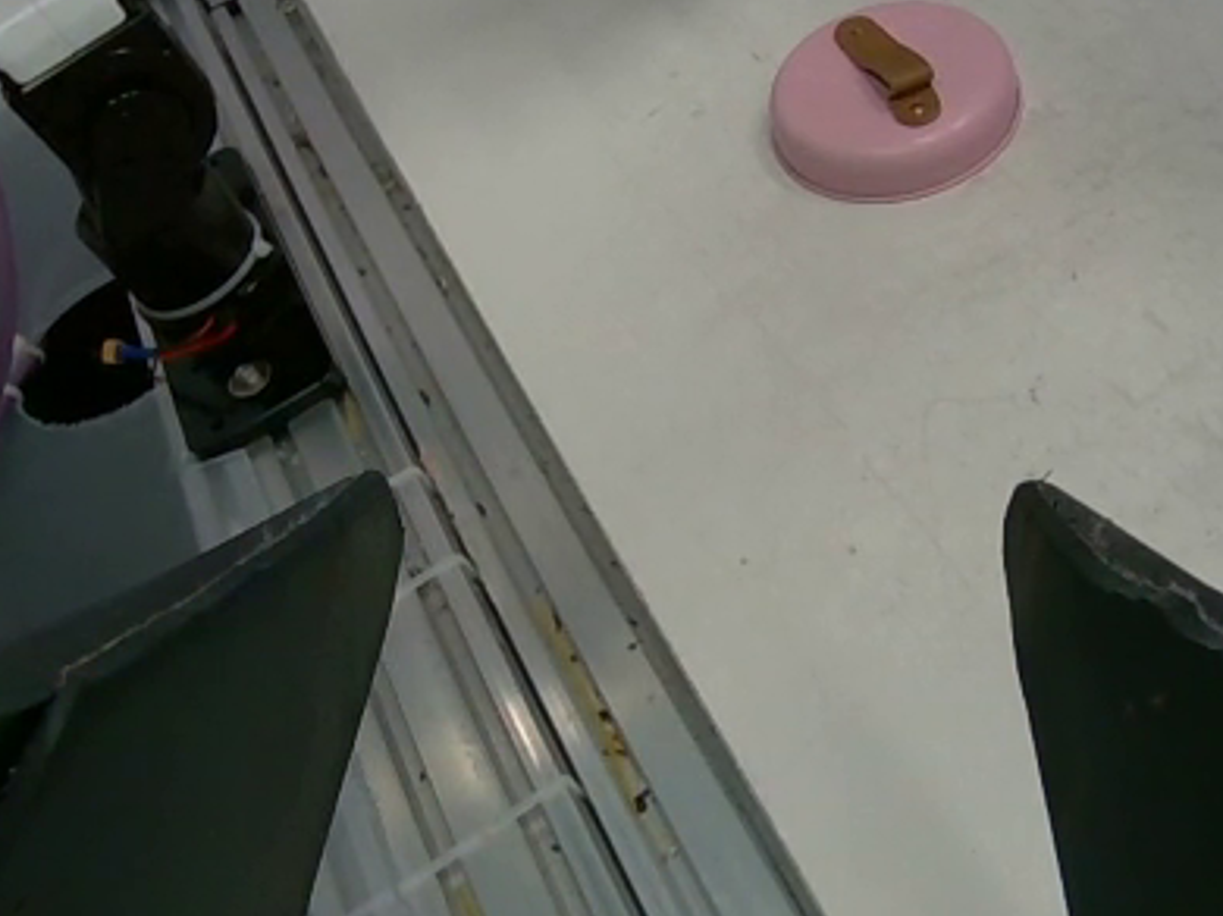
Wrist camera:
The camera sees the pink lid seen at <835, 130> at a depth of 51.4 cm.
The width of the pink lid seen at <835, 130> is 10.6 cm.
